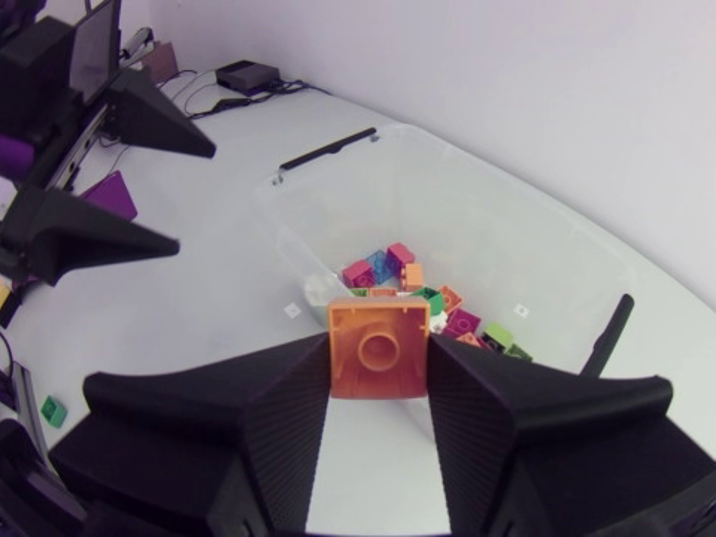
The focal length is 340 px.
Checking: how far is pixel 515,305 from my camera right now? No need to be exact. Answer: It's about 31 cm away.
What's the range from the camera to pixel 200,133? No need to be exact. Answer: Its depth is about 18 cm.
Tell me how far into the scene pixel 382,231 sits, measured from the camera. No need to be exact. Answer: Roughly 41 cm from the viewpoint.
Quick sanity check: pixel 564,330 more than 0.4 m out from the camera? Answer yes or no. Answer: No.
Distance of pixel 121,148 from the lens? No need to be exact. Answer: The depth is 72 cm.
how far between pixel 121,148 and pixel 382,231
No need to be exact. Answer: Just about 80 cm.
